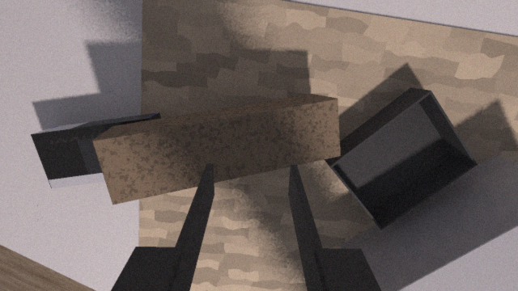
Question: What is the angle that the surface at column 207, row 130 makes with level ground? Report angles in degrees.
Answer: 12 deg

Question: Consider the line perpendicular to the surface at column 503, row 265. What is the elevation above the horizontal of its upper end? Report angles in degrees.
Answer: 90 deg

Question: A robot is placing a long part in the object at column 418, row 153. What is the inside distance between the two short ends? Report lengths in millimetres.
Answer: 89mm

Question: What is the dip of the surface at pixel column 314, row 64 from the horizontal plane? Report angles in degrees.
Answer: 0 deg

